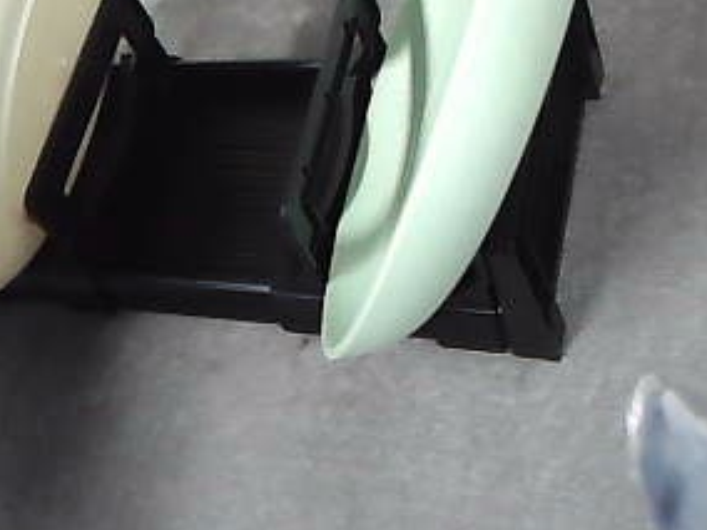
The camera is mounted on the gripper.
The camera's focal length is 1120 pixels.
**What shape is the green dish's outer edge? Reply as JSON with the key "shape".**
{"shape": "curved"}

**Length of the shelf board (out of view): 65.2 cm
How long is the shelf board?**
The shelf board is 65.2 cm long.

**Camera-to-plate rack near [190, 185] range? Round it.**
0.46m

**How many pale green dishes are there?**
There is one pale green dish.

**Note to self: check how much farther the surface at [31, 367] is from the camera than the surface at [548, 391]. Round it.**
0.07m

**how about the pale green plate near [486, 11], is it farther than 0.6m from the camera
Yes or no?**
no

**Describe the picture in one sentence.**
A black rack on a grey surface holds a pale green dish and a cream dish, with a blurry bluish-white tip at the lower right.

**How far from the camera would you say the surface at [230, 444] is? Round it.**
0.41m

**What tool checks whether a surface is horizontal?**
A spirit level

